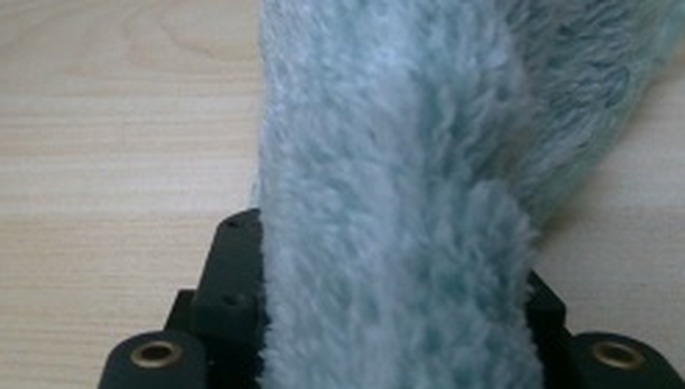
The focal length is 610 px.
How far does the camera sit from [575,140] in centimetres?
10.1

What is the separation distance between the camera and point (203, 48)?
0.584 ft

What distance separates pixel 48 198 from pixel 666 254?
6.00 inches

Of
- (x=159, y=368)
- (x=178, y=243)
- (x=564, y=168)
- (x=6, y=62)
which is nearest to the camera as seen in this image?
(x=159, y=368)

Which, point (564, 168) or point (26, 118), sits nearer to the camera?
point (564, 168)

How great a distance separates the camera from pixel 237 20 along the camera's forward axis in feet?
0.590

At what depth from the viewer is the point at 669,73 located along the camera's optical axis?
14.0 cm

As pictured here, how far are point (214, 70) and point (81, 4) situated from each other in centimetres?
6.8

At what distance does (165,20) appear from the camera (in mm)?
188

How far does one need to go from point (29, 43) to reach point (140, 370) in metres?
0.175

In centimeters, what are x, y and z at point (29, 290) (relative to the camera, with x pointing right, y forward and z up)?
(-8.2, 15.1, -2.5)

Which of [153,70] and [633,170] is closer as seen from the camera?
[633,170]

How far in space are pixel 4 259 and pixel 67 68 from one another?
2.62 inches

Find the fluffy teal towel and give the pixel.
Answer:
(431, 162)

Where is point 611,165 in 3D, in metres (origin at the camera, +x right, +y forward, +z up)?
(0.057, 0.133, 0.006)

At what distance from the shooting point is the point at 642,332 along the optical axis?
115mm

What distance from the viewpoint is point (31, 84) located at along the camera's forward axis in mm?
190

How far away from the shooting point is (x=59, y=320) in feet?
0.473
